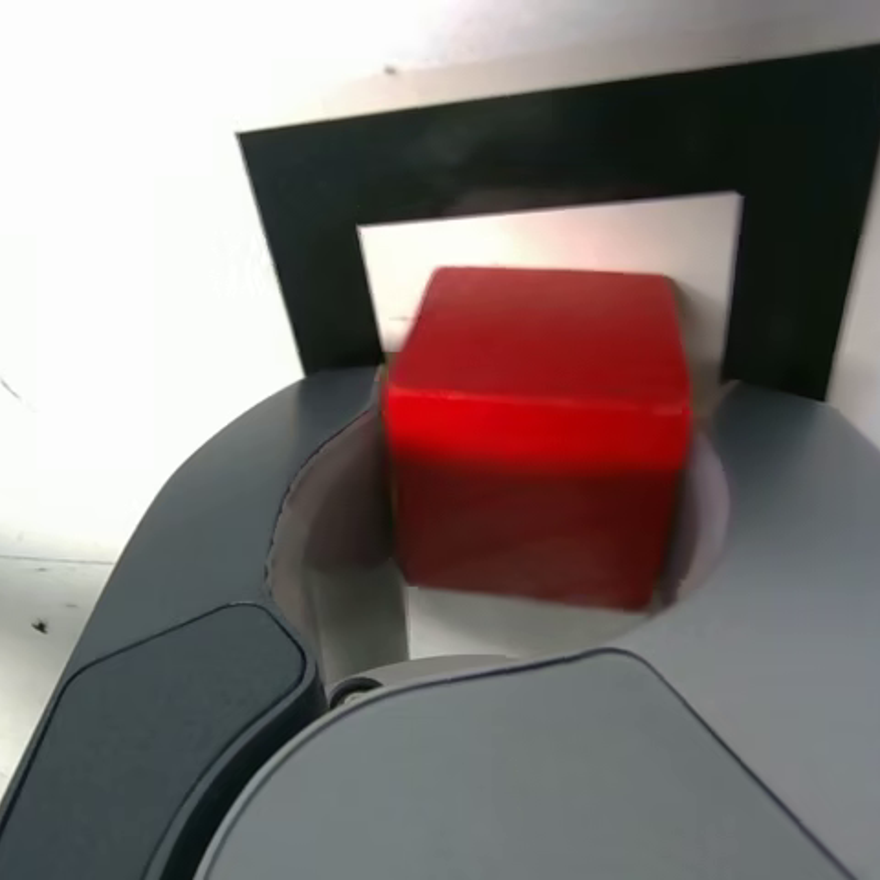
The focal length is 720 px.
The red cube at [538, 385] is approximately 4.0 cm in width.
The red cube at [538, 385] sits 9.4 cm from the camera.
